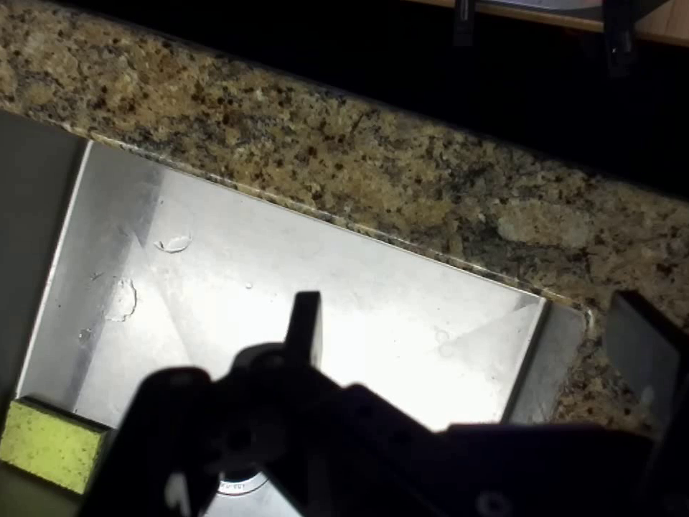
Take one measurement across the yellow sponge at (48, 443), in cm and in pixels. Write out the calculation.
True size ≈ 7.5 cm
Edge pixels: (37, 475), (59, 414)
Apparent size = √((59 - 37)² + (475 - 414)²) = 65 px
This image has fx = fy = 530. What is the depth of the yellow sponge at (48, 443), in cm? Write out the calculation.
Distance from the camera = focal length × true size / apparent size = 530 × 7.5 / 65 = 61.2 cm
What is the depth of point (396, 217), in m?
0.377
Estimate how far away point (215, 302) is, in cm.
57.2
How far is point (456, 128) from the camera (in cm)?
36.9
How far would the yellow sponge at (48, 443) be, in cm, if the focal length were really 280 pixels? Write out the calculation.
Distance from the camera = focal length × true size / apparent size = 280 × 7.5 / 65 = 32.3 cm
